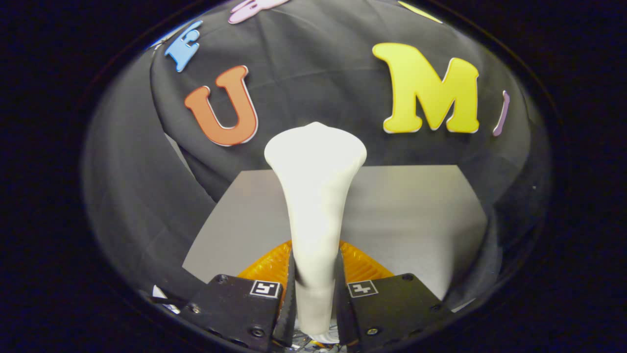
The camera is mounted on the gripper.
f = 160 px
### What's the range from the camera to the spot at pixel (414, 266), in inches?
The camera is 5.7in from the spot at pixel (414, 266).

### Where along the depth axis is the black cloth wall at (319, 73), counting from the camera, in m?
0.300m.

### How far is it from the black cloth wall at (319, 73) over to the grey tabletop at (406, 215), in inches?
My estimate is 15.4in.

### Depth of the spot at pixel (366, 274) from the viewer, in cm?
Depth: 8.3cm.

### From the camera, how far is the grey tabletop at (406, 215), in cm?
Its depth is about 20.8cm.

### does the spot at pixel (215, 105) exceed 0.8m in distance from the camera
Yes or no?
No

